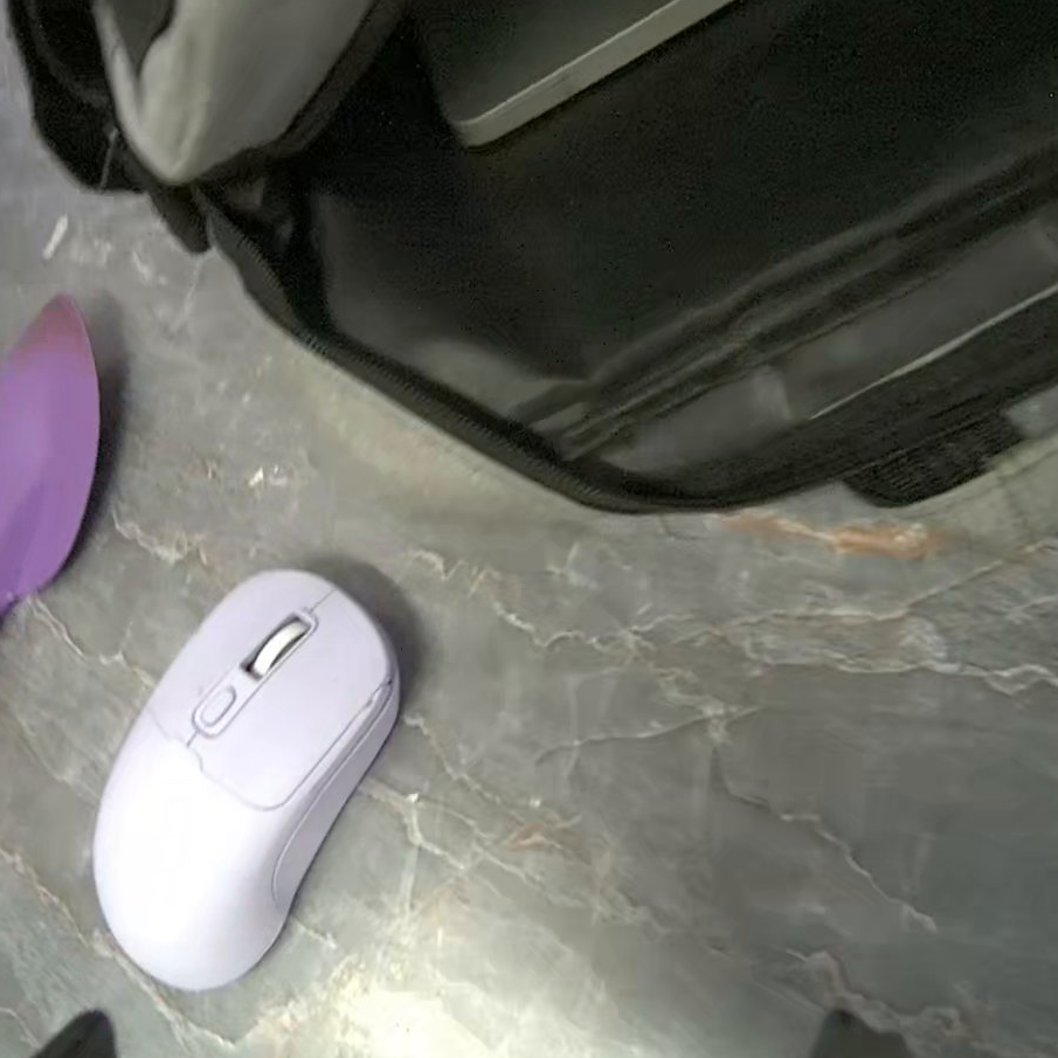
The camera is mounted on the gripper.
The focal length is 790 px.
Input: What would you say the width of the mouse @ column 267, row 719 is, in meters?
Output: About 0.056 m
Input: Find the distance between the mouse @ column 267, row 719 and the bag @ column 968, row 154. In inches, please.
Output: About 7.8 in
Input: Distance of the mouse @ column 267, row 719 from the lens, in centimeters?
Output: About 19.5 cm
